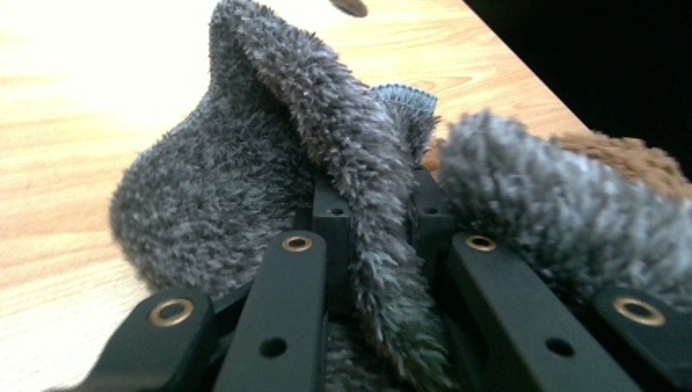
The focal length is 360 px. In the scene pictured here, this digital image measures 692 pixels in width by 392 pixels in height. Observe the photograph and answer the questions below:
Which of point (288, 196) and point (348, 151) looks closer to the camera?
point (348, 151)

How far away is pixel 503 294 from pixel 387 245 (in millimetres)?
29

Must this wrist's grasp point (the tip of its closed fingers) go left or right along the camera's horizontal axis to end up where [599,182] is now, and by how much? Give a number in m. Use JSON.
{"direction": "right", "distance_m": 0.051}

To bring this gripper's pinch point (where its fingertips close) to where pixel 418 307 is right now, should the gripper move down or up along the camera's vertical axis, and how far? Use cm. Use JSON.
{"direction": "down", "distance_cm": 2.9}

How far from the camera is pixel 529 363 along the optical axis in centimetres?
4.7

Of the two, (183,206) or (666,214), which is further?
(183,206)

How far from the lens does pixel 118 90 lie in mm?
218

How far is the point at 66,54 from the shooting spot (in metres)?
0.218

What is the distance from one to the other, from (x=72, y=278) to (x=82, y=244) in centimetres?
1.7

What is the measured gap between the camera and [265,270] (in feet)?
0.225

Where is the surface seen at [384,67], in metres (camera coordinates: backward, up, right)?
(-0.352, 0.128, 0.038)

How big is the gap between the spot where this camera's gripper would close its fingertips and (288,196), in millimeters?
32

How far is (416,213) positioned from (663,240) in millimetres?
50

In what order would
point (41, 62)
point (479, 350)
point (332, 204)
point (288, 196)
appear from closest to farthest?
point (479, 350) → point (332, 204) → point (288, 196) → point (41, 62)

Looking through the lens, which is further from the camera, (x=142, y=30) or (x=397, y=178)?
(x=142, y=30)

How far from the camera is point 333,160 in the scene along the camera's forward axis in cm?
9.7

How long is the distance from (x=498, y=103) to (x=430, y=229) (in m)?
0.376

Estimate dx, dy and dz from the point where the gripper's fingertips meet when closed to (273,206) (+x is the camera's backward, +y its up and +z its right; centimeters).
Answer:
(-1.8, -0.8, -3.0)

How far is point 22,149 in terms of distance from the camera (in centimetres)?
17.8

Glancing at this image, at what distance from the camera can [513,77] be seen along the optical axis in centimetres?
46.5

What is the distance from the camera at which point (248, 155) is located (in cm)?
13.7

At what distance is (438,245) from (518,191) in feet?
0.071

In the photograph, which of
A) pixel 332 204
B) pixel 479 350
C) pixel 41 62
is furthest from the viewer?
pixel 41 62

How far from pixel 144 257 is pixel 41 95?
14.9cm

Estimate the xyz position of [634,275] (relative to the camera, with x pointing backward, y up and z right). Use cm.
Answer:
(-7.2, -1.6, 5.9)

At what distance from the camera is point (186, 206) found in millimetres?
128

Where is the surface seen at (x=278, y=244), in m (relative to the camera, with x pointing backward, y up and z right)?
(-0.077, -0.010, -0.015)
